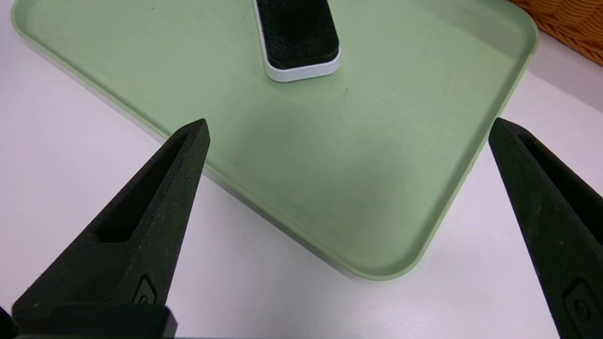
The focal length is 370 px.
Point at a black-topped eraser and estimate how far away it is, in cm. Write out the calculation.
Pixel: (299, 37)
Edge pixels: (256, 14), (327, 1)
Span in the image = √((327 - 256)² + (14 - 1)²) = 72 px
Actual span ≈ 5.6 cm
Depth = focal length · actual span / span in the image = 370 · 5.6 / 72 = 28.8 cm
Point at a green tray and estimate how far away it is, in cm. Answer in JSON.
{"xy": [344, 148], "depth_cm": 27.6}
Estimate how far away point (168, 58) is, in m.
0.30
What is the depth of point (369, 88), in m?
0.29
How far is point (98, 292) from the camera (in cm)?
6.2
